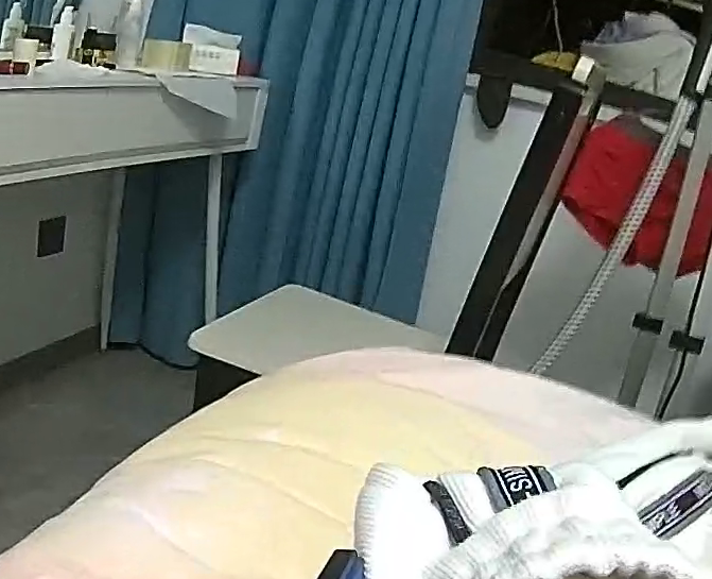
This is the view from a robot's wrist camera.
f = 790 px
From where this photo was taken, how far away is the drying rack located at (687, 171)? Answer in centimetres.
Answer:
approx. 125.6 centimetres
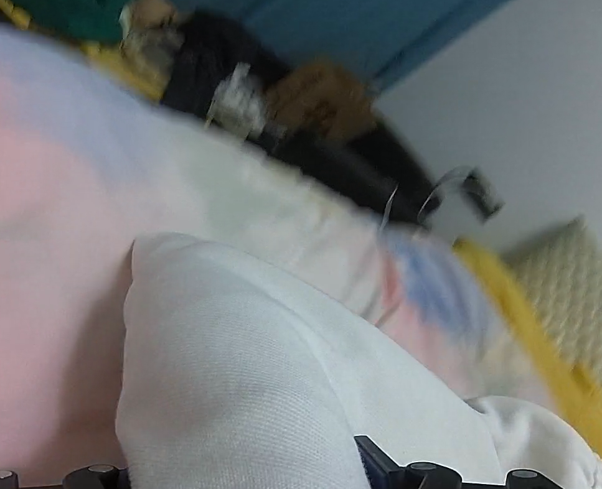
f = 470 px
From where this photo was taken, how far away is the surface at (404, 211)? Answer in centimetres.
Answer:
approx. 134.2 centimetres
